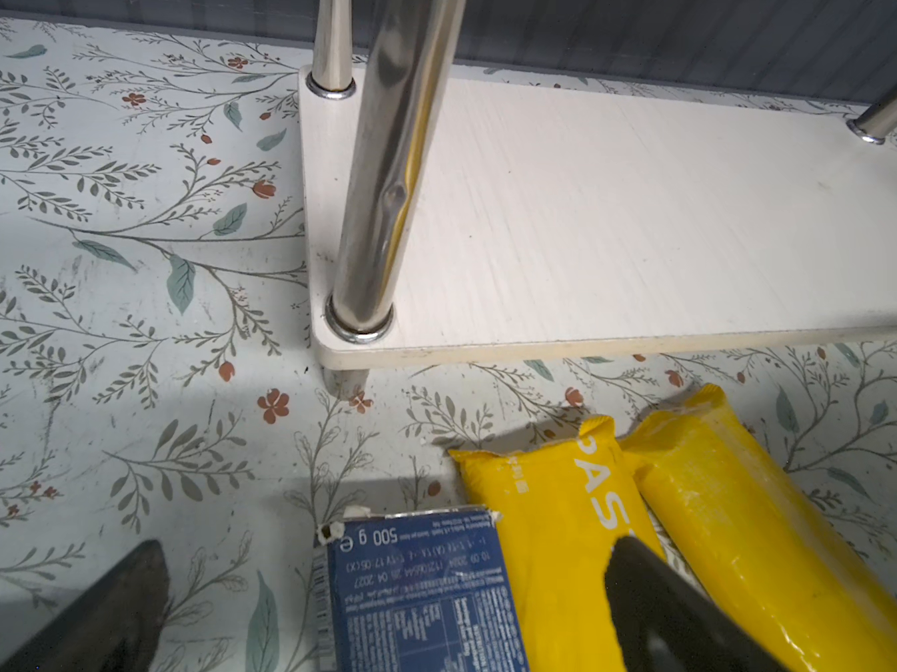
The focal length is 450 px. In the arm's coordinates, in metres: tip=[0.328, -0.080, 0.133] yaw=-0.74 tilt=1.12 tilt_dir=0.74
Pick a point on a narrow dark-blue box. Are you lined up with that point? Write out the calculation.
Narrow dark-blue box: at (419, 641)
Where the gripper would land if lowered straight down: (346, 604)
Error right in the picture ≈ 0.027 m
Error up in the picture ≈ -0.010 m
Picture right, in the arm's axes = (cos(yaw), sin(yaw)) = (cos(-0.74), sin(-0.74)) = (0.738, -0.674)
Picture up, in the arm's axes = (-sin(yaw), cos(yaw)) = (0.674, 0.738)
Move = error right * picture right + error up * picture up = 0.027 * (0.738, -0.674) + (-0.010) * (0.674, 0.738) = (0.013, -0.026) m
Goal = tip + move = (0.328, -0.080) + (0.013, -0.026) = (0.341, -0.106) m
Length of the move = sqrt(0.013^2 + (-0.026)^2) = 0.029 m
Lined up (within 0.02 m)? 0.029 >= 0.02, so no
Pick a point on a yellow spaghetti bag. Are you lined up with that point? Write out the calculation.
Yellow spaghetti bag: at (788, 580)
Where the gripper would land if lowered straight down: (346, 604)
Error right in the picture ≈ 0.197 m
Error up in the picture ≈ 0.011 m
Picture right, in the arm's axes = (cos(yaw), sin(yaw)) = (cos(-0.74), sin(-0.74)) = (0.738, -0.674)
Picture up, in the arm's axes = (-sin(yaw), cos(yaw)) = (0.674, 0.738)
Move = error right * picture right + error up * picture up = 0.197 * (0.738, -0.674) + 0.011 * (0.674, 0.738) = (0.153, -0.125) m
Goal = tip + move = (0.328, -0.080) + (0.153, -0.125) = (0.481, -0.205) m
Length of the move = sqrt(0.153^2 + (-0.125)^2) = 0.198 m
Lined up (within 0.02 m)? 0.198 >= 0.02, so no
